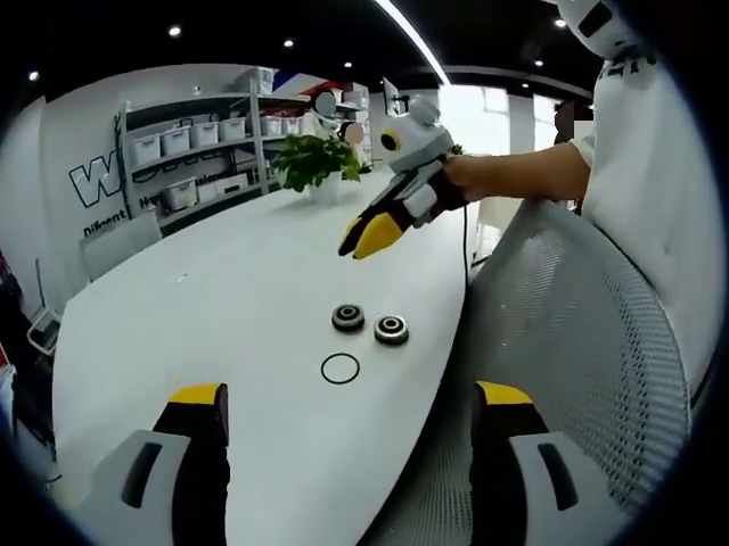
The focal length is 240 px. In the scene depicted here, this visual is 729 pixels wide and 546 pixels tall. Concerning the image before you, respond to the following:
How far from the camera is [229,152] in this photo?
7.857 ft

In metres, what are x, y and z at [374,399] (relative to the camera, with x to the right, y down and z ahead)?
(0.014, 0.125, 0.223)

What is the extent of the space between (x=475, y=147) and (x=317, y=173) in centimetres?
513.0

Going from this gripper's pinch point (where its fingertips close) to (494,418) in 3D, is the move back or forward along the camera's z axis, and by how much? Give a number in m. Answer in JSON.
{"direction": "back", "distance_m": 0.045}

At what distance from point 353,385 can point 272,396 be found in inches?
3.57

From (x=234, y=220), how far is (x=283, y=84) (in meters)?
3.39

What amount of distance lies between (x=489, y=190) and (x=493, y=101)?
580.0 centimetres

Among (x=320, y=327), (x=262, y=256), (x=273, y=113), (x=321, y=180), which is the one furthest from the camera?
(x=273, y=113)

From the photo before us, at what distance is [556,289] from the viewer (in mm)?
173

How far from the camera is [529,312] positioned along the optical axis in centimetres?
20.2

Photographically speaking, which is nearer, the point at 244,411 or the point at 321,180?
the point at 244,411

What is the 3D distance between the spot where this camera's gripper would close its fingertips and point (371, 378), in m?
0.14

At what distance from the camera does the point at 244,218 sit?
915 mm

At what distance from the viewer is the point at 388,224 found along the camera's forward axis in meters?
0.22

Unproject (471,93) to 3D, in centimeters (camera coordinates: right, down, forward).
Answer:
(247.9, -412.0, 381.0)

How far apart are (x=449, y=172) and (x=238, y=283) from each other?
0.42 meters

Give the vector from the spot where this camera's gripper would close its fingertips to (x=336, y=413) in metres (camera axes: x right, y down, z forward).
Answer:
(-0.027, 0.077, 0.096)

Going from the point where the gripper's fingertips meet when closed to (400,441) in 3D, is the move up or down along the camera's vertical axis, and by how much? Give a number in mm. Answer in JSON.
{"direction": "down", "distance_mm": 91}

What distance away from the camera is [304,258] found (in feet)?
1.70

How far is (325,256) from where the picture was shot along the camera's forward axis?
51.8 cm

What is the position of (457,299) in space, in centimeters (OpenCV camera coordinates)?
(15.1, 3.5, 35.4)

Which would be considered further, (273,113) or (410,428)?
(273,113)

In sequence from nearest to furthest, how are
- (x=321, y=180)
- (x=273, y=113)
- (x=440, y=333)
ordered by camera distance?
(x=440, y=333) < (x=321, y=180) < (x=273, y=113)

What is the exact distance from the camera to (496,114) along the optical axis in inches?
149.43

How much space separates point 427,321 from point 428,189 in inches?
7.10

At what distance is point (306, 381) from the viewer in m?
0.25
